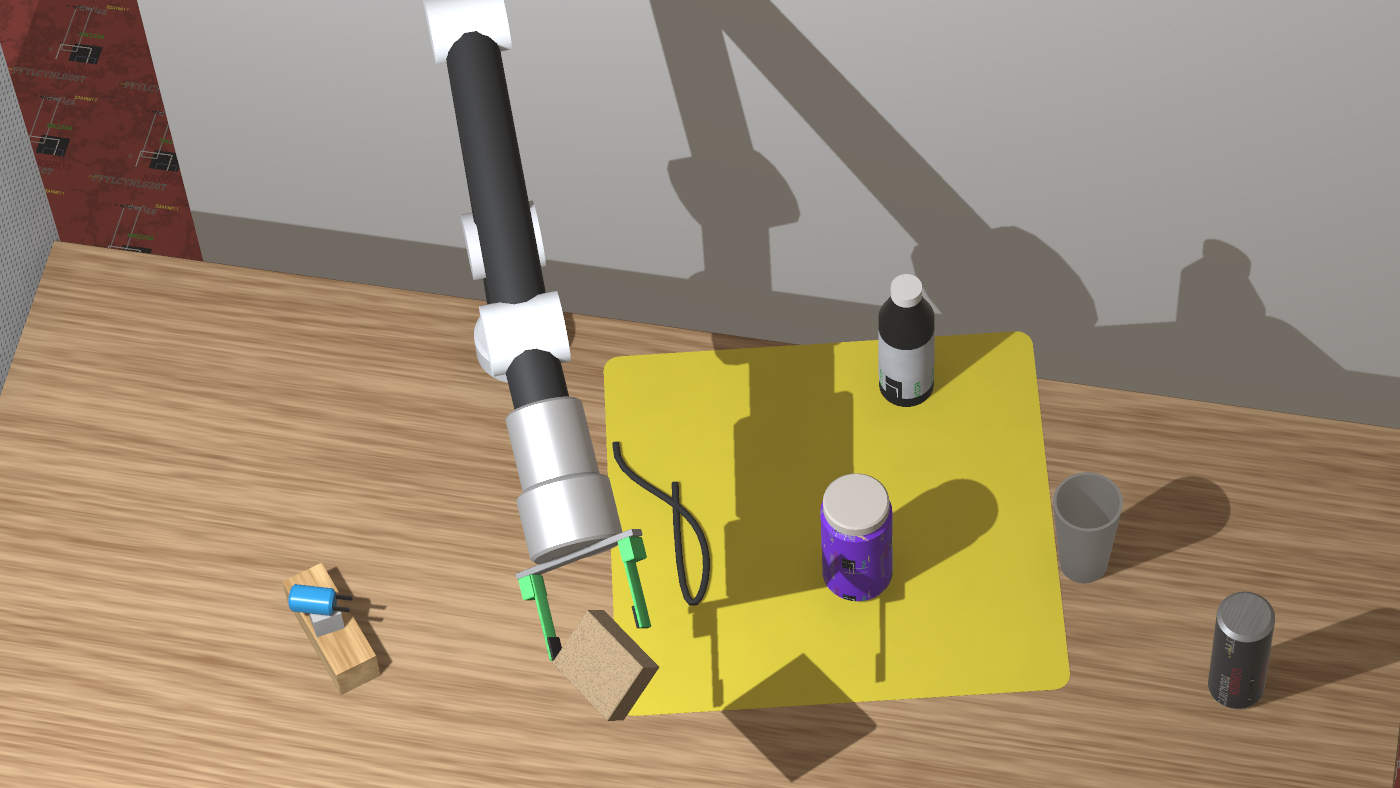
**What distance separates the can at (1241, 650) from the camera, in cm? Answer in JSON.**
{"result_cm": 364}

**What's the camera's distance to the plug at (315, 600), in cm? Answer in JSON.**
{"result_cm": 374}

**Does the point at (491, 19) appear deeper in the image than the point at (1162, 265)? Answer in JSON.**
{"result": false}

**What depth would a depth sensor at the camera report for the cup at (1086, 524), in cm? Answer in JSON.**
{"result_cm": 382}

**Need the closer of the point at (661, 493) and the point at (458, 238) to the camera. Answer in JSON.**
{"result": "point at (661, 493)"}

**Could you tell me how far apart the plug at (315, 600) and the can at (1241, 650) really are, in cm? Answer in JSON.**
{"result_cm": 86}

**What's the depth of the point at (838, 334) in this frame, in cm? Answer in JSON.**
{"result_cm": 460}

